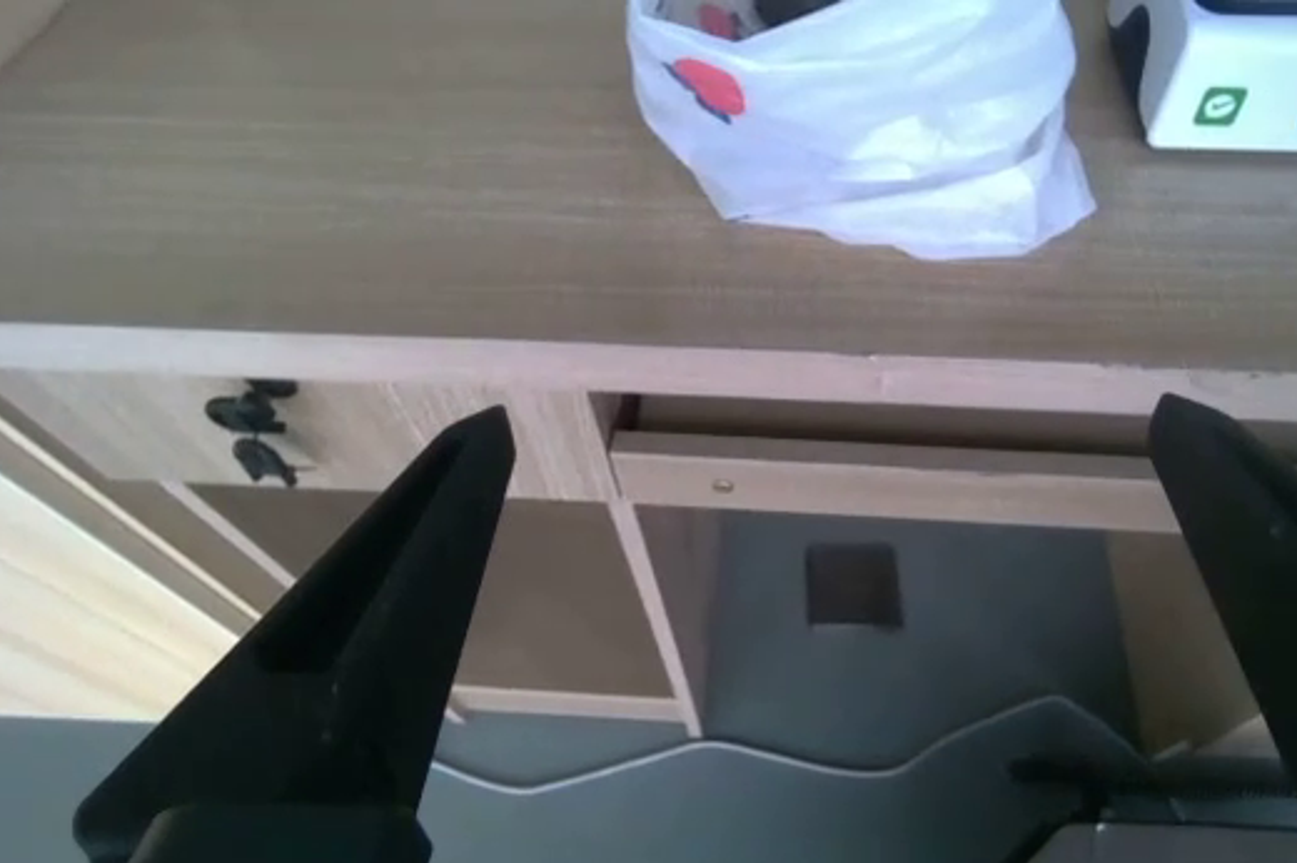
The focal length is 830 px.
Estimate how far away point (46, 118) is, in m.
0.36
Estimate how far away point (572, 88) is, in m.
0.36
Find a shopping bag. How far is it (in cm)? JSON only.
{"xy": [876, 125], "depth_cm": 25.0}
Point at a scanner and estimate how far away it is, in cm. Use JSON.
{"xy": [1263, 76], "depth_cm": 30.8}
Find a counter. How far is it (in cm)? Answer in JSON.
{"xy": [327, 200], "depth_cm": 33.1}
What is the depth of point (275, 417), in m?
0.36
